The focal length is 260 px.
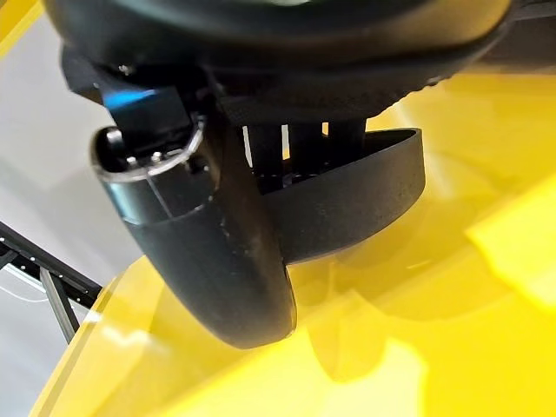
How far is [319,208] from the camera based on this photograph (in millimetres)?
79

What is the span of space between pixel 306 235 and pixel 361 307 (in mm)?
112

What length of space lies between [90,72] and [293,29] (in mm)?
41

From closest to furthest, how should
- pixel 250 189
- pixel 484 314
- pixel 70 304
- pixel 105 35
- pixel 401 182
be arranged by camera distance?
pixel 105 35, pixel 250 189, pixel 401 182, pixel 484 314, pixel 70 304

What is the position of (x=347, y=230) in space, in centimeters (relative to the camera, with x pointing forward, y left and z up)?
(8.3, -2.2, -0.4)

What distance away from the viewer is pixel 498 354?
11.5 centimetres

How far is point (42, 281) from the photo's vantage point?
600mm

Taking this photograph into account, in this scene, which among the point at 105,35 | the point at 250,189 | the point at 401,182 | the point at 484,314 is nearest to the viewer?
the point at 105,35

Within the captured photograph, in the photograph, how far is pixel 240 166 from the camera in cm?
6.3

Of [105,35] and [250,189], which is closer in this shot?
[105,35]

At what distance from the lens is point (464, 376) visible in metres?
0.116

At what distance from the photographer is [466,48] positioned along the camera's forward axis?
0.174 feet

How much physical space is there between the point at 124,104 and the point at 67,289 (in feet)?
2.536

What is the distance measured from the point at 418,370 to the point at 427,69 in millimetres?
134

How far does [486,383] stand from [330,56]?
14.1 centimetres

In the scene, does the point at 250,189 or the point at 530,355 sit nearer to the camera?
the point at 250,189

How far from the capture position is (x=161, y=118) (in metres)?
0.053

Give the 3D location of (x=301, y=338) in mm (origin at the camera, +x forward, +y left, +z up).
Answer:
(177, -16, -82)

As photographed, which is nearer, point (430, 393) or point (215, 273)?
point (215, 273)

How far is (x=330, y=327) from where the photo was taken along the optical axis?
0.171 meters

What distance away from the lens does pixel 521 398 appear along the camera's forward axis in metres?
0.100

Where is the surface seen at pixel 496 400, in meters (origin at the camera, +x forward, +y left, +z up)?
(0.105, -0.088, -0.074)
